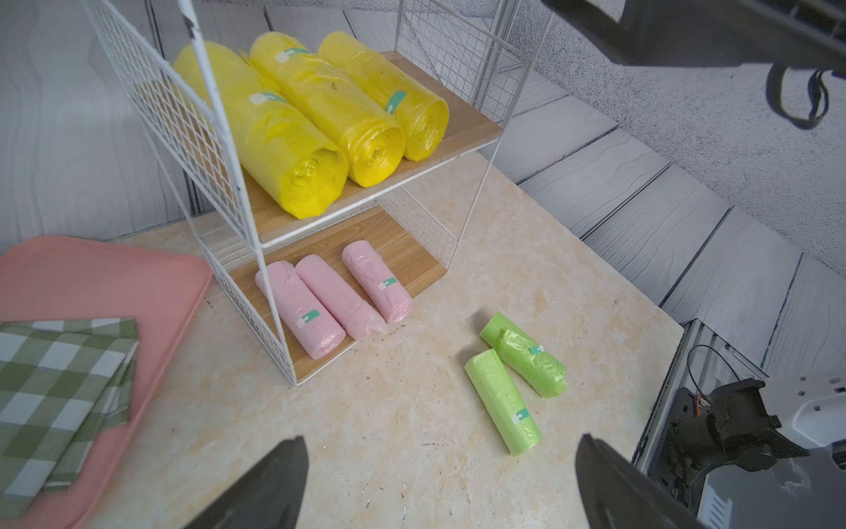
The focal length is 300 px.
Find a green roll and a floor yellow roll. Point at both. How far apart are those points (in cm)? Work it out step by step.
Green roll: pixel (486, 370), depth: about 41.0 cm
Floor yellow roll: pixel (295, 162), depth: about 17.4 cm
Gap in the image plane: about 23.8 cm
Depth gap = 41.0 - 17.4 = 23.6 cm
Straight-line distance = sqrt(gap in the image plane^2 + depth gap^2) = sqrt(23.8^2 + 23.6^2) = 33.5 cm
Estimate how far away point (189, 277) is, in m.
0.407
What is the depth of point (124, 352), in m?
0.333
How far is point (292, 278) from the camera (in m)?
0.389
